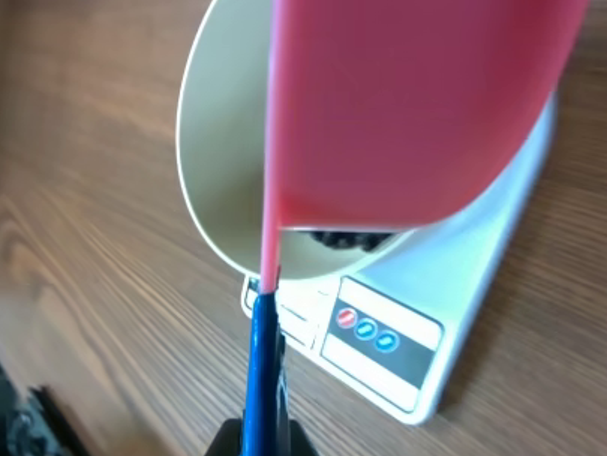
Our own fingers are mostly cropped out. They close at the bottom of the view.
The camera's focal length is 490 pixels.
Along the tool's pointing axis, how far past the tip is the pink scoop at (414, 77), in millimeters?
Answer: ~13 millimeters
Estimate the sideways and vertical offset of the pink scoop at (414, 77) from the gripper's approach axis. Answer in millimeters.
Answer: Right by 24 millimeters, up by 66 millimeters
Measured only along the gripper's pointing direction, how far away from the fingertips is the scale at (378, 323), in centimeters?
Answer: ~16 centimeters
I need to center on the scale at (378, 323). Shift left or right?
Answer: Right
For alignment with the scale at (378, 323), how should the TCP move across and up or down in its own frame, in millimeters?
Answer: Right by 61 millimeters, down by 69 millimeters
